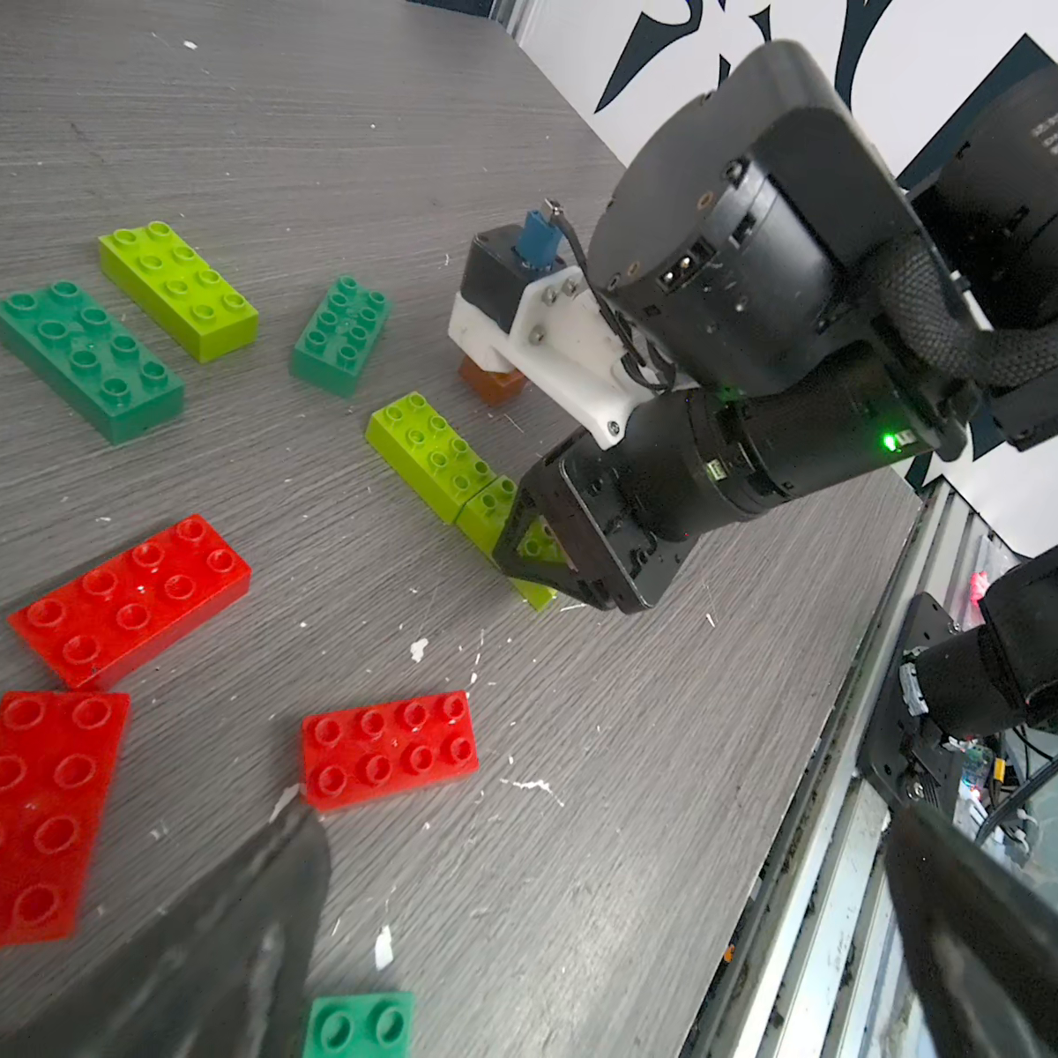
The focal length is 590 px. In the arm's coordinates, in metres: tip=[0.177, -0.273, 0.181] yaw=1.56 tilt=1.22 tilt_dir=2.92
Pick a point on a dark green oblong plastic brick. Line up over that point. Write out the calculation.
Dark green oblong plastic brick: pixel (343, 332)
Going straight down, the gripper lands at: (362, 945)
Gap right in the picture ≈ -0.078 m
Gap up in the picture ≈ 0.254 m
Picture right, in the arm's axes = (cos(yaw), sin(yaw)) = (cos(1.56), sin(1.56)) = (0.011, 1.000)
Picture up, in the arm's axes = (-sin(yaw), cos(yaw)) = (-1.000, 0.011)
Move = gap right × picture right + gap up × picture up = -0.078 × (0.011, 1.000) + 0.254 × (-1.000, 0.011) = (-0.255, -0.075) m
New position = tip + move = (0.177, -0.273) + (-0.255, -0.075) = (-0.078, -0.348) m
Length of the move = √((-0.255)² + (-0.075)²) = 0.266 m
Lined up already (within 0.02 m)? 0.266 ≥ 0.02, so no
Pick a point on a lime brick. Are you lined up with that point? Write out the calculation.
Lime brick: pixel (149, 262)
Going straight down, the gripper lands at: (362, 945)
Gap right in the picture ≈ -0.165 m
Gap up in the picture ≈ 0.242 m
Picture right, in the arm's axes = (cos(yaw), sin(yaw)) = (cos(1.56), sin(1.56)) = (0.011, 1.000)
Picture up, in the arm's axes = (-sin(yaw), cos(yaw)) = (-1.000, 0.011)
Move = gap right × picture right + gap up × picture up = -0.165 × (0.011, 1.000) + 0.242 × (-1.000, 0.011) = (-0.244, -0.162) m
New position = tip + move = (0.177, -0.273) + (-0.244, -0.162) = (-0.067, -0.435) m
Length of the move = √((-0.244)² + (-0.162)²) = 0.293 m
Lined up (within 0.02 m)? 0.293 ≥ 0.02, so no
